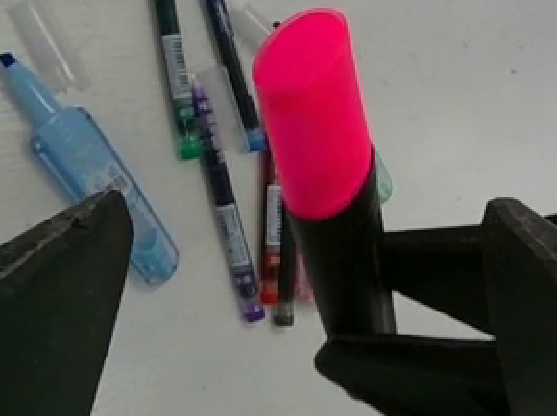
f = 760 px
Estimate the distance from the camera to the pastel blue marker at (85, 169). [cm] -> ~31.6 cm
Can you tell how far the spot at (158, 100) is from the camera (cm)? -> ~34.9 cm
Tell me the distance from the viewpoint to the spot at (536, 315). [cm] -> ~11.2 cm
